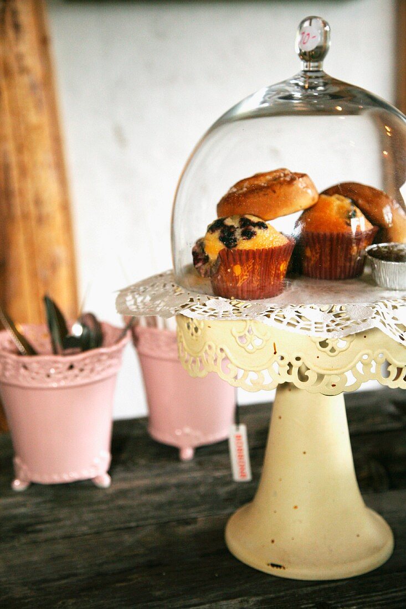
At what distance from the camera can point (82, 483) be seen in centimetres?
92

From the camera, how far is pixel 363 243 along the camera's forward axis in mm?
673

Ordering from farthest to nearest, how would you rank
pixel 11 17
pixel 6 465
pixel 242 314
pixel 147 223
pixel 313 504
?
pixel 147 223 > pixel 11 17 > pixel 6 465 > pixel 313 504 > pixel 242 314

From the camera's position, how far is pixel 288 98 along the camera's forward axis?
71 centimetres

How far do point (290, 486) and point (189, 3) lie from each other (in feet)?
3.87

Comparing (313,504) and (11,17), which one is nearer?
(313,504)

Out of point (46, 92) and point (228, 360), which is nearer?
point (228, 360)

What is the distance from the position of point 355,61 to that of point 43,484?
1260 mm

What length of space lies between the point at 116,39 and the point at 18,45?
0.24 m

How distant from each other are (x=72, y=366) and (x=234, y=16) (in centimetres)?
103

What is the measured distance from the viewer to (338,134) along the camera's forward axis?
71 centimetres

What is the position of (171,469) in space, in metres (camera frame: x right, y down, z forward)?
(-0.05, 0.25, 0.95)

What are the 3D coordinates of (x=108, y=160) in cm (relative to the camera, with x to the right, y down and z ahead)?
(-23, -36, 154)

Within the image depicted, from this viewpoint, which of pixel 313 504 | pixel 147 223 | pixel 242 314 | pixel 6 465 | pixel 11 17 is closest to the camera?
pixel 242 314

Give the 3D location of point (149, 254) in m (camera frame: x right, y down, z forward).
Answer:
(-0.14, -0.13, 1.63)

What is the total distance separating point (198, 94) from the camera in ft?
5.03

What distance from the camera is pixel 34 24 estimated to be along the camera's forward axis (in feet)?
4.43

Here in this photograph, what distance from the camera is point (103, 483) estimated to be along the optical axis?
907 mm

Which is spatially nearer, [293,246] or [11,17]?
[293,246]

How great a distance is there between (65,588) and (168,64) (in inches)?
47.3

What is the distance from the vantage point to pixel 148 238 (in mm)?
1612

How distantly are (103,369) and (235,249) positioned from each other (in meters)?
0.32

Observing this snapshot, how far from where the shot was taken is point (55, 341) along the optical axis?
92cm
